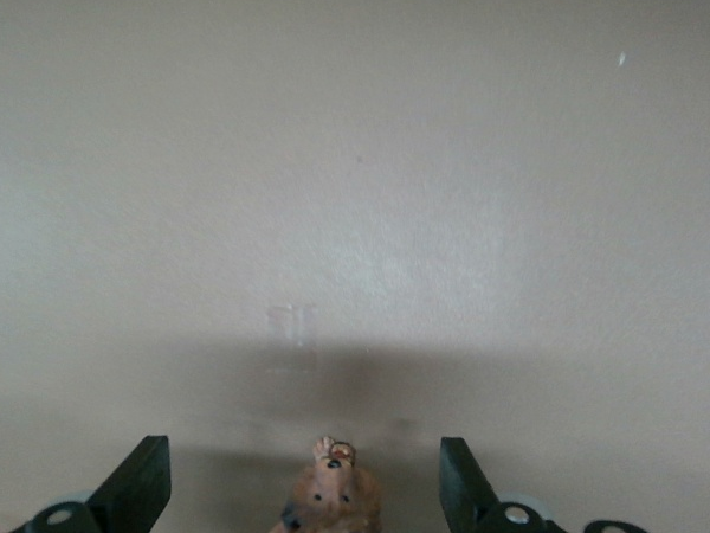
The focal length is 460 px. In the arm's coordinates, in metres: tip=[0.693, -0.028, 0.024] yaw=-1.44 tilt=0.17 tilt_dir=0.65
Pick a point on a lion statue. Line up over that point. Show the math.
Lion statue: at (335, 505)
Where the gripper would land: (319, 420)
Offset right in the image ≈ 0.012 m
Offset up in the image ≈ -0.011 m
Image right, in the arm's axes = (cos(yaw), sin(yaw)) = (cos(-1.44), sin(-1.44)) = (0.130, -0.991)
Image up, in the arm's axes = (-sin(yaw), cos(yaw)) = (0.991, 0.130)
Move = offset right · image right + offset up · image up = 0.012 · (0.130, -0.991) + (-0.011) · (0.991, 0.130) = (-0.009, -0.013) m
New position = tip + move = (0.693, -0.028) + (-0.009, -0.013) = (0.684, -0.041) m
Distance to move = √((-0.009)² + (-0.013)²) = 0.016 m
Lined up already (within 0.02 m)? 0.016 < 0.02, so yes
